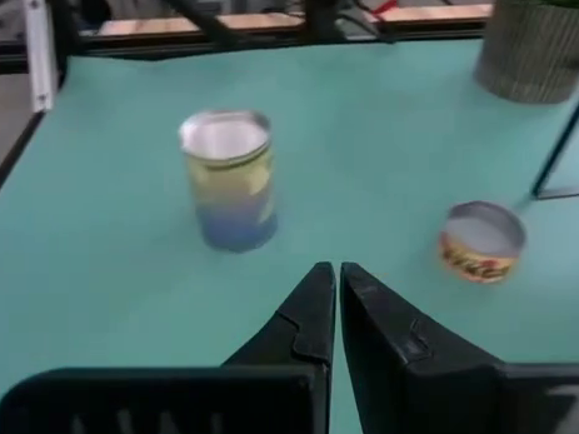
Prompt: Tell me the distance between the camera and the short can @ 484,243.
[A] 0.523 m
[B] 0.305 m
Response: [B]

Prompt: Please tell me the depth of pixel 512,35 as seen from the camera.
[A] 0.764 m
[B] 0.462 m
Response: [B]

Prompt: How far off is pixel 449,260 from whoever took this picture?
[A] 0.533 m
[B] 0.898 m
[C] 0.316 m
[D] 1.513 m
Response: [C]

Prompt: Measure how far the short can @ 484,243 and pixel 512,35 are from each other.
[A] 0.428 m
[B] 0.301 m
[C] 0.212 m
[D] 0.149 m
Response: [B]

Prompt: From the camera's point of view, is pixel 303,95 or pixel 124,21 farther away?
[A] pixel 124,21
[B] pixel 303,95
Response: [A]

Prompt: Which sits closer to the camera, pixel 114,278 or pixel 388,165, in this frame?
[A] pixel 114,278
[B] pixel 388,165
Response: [A]

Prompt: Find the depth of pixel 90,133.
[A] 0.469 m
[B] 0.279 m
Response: [A]

